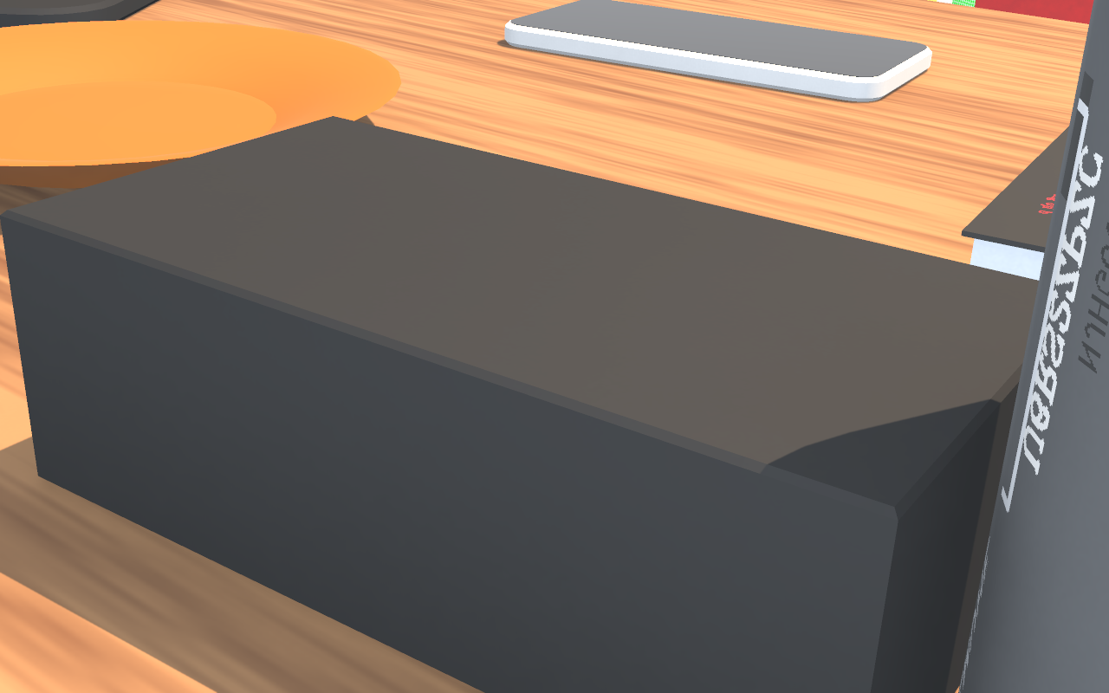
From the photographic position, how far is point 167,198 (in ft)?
0.647

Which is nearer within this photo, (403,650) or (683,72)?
(403,650)

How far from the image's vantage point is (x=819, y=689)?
13.6 cm

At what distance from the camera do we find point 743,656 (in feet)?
0.458

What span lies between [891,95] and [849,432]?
33.9 centimetres

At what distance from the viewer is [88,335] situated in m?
0.188

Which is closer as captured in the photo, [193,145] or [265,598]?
[265,598]

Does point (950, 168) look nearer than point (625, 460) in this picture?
No

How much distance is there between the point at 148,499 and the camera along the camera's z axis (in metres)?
0.193

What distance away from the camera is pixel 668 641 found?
5.71 inches

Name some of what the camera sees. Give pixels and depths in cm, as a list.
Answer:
- phone (724, 48): 47.4 cm

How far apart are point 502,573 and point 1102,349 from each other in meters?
0.073

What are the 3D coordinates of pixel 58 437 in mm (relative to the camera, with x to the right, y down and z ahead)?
(-74, 14, 201)

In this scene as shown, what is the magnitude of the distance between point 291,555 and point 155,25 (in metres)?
0.313

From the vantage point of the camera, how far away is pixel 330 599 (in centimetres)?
17.7

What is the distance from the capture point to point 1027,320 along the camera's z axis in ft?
0.544

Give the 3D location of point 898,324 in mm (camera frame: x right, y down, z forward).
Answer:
(42, -3, 163)

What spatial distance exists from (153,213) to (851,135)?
0.263 m
